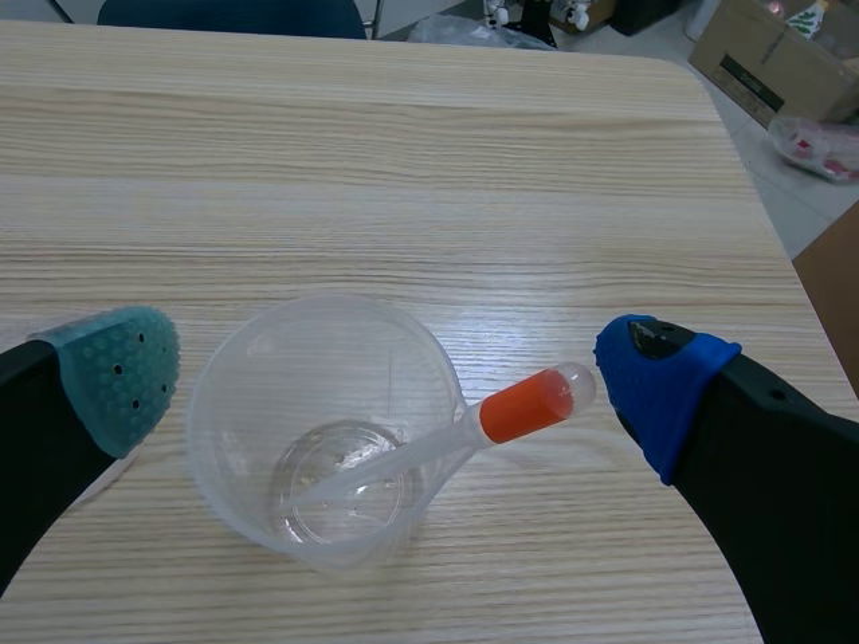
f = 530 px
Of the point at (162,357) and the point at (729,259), the point at (162,357) is higher.
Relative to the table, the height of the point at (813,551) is 16.9 cm.
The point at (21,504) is 15.1 cm above the table.
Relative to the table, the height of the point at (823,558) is 17.0 cm.
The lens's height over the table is 23.6 cm.
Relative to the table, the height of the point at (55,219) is 0.0 cm.
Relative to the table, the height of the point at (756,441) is 16.8 cm.
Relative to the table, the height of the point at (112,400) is 14.5 cm.
